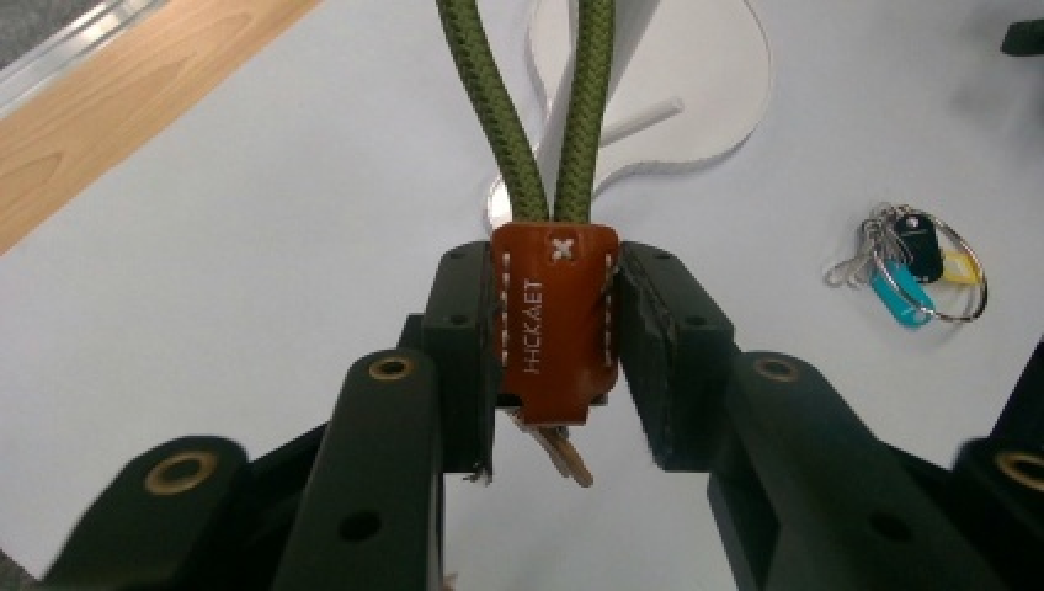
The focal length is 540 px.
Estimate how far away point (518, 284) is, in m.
0.108
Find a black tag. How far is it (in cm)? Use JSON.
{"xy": [914, 227], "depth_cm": 34.3}
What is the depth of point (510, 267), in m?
0.108
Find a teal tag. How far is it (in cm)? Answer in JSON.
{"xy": [907, 313], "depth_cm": 34.3}
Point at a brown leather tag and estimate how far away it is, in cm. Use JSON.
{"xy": [552, 257], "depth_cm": 10.6}
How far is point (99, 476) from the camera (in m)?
0.261
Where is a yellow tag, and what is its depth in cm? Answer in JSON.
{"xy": [959, 264], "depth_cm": 35.6}
